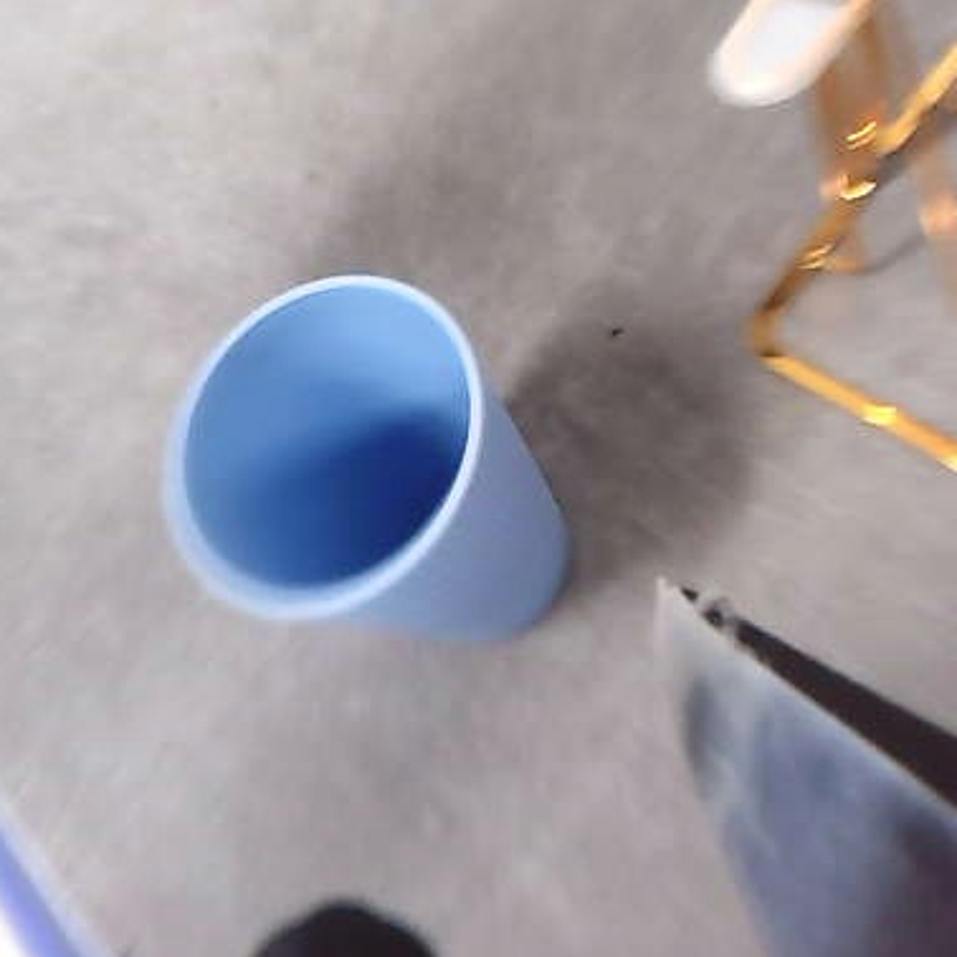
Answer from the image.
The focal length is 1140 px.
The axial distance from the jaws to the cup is 0.20 meters.
